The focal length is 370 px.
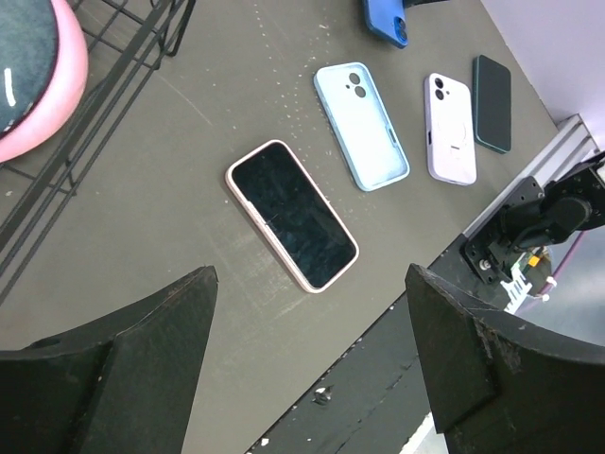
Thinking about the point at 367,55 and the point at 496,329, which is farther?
the point at 367,55

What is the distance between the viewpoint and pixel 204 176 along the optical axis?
0.35m

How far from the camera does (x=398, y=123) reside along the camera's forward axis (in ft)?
1.53

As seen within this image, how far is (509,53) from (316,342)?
1.885ft

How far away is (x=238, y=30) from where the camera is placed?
1.299 ft

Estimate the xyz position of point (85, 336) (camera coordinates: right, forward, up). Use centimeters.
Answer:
(-4.8, 7.9, -2.3)

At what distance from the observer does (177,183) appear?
1.108ft

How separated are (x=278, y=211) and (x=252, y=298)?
87 millimetres

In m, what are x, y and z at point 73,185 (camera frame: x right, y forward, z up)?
(-0.192, 0.300, 0.034)

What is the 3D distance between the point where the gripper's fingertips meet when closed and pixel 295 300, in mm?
221

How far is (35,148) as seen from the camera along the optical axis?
0.29 metres

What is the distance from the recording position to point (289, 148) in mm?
380

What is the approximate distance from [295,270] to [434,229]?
0.656ft

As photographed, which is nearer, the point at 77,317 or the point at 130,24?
the point at 77,317

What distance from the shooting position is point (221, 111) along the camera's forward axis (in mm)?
370

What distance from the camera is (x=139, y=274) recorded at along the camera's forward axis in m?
0.31

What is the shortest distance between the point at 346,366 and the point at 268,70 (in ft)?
1.06

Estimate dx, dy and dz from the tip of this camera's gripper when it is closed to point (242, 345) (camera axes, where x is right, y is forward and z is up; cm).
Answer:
(-6.0, 18.5, -8.8)

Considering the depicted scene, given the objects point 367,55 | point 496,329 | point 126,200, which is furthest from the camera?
point 367,55

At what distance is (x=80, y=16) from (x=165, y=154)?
0.14 m

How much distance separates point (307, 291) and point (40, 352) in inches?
12.28

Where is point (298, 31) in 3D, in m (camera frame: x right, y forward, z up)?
(-0.011, 0.429, 0.229)

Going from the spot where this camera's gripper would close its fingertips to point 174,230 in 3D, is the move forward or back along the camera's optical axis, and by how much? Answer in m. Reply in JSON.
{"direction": "forward", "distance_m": 0.179}

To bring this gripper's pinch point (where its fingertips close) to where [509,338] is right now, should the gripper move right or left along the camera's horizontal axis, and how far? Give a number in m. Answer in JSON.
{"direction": "right", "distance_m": 0.041}

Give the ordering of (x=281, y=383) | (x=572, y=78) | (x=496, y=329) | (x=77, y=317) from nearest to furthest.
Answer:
(x=496, y=329) → (x=77, y=317) → (x=281, y=383) → (x=572, y=78)

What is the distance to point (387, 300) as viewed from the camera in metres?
0.41

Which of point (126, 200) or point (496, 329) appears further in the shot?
point (126, 200)
